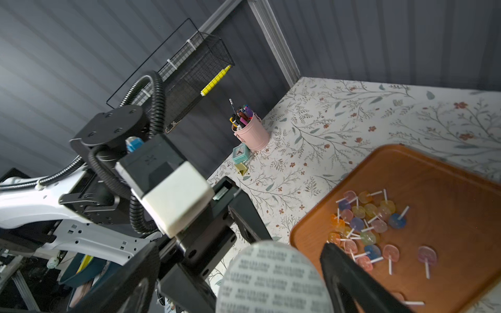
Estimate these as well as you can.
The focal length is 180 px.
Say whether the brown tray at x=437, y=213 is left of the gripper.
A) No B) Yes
A
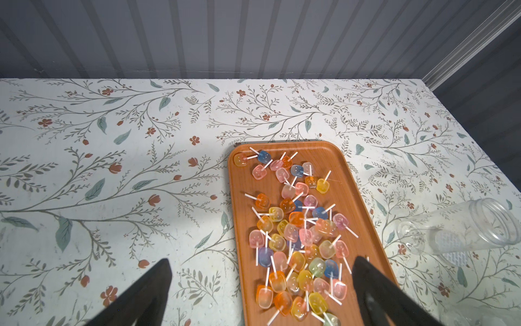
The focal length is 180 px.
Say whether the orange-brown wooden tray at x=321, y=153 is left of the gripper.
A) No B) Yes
A
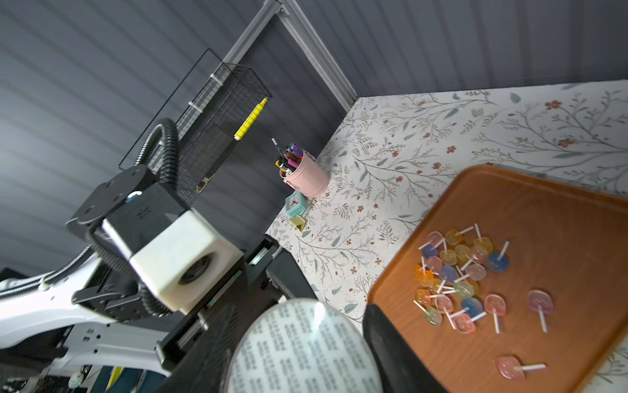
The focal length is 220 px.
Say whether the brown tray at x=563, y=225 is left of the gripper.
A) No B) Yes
A
